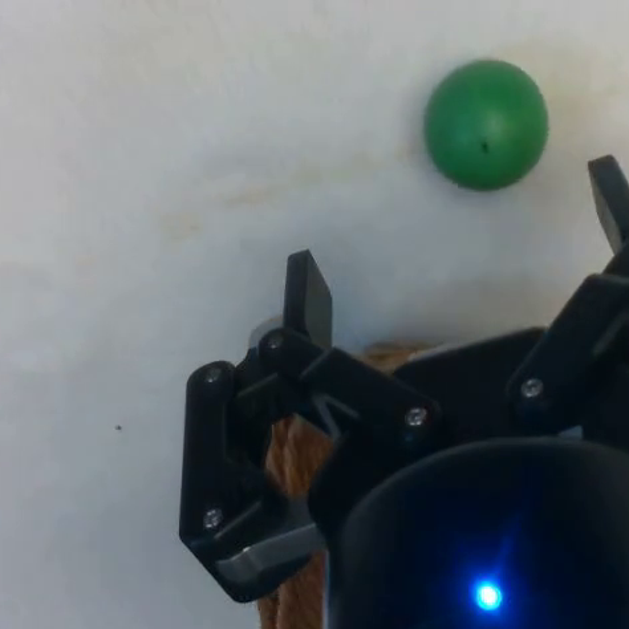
Am I right that the ball at pixel (486, 124) is wider than 9 centimetres? (yes/no) no
